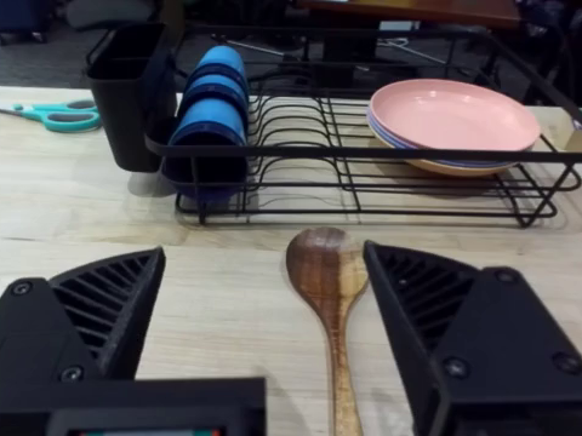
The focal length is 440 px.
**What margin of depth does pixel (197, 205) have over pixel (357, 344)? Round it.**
8cm

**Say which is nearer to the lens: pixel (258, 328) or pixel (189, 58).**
pixel (258, 328)

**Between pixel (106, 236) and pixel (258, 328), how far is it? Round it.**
17cm

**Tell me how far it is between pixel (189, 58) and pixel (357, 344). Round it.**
297cm

